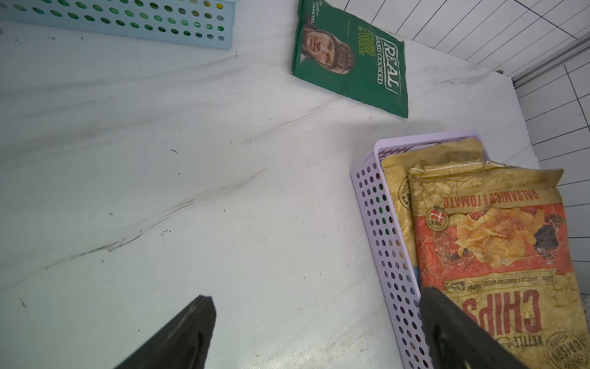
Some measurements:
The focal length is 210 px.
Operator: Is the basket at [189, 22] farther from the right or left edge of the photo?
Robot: Right
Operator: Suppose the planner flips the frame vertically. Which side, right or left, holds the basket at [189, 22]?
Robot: Left
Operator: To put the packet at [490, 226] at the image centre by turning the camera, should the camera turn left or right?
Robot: Right
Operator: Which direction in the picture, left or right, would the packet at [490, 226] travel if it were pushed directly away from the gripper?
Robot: Right
